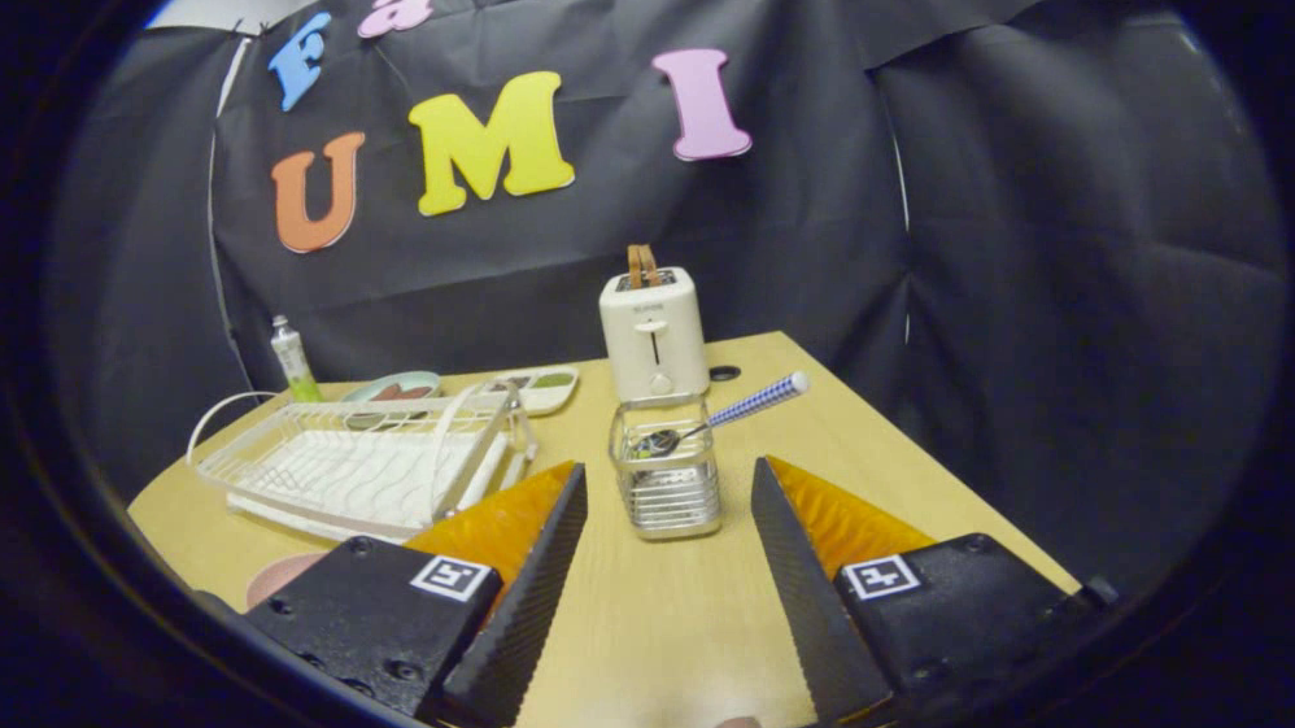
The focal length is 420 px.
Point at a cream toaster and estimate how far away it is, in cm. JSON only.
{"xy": [646, 310], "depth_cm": 47.7}
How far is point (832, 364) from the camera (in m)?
0.884
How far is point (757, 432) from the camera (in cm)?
39.6
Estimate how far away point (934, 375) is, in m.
0.795
